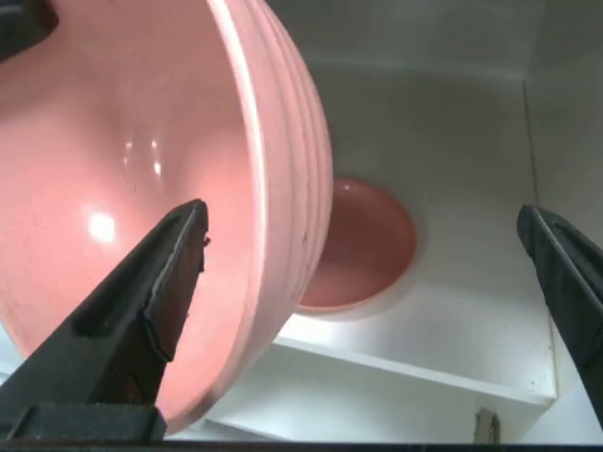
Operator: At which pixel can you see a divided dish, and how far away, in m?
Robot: divided dish not found
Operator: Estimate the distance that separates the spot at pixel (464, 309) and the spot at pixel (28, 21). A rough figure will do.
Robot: about 0.35m
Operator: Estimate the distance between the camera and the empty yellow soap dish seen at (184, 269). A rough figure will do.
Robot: no empty yellow soap dish in this image
